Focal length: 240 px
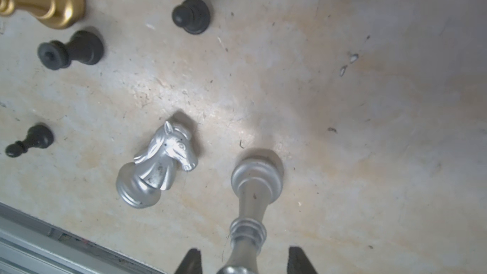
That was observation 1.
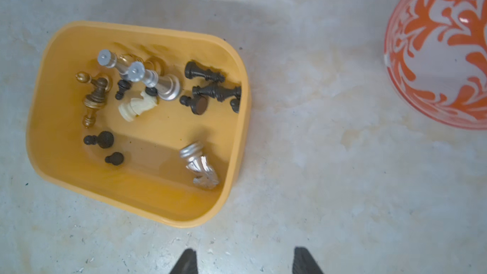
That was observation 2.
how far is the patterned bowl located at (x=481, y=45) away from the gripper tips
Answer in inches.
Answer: 9.8
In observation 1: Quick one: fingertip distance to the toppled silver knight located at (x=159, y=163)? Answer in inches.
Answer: 2.7
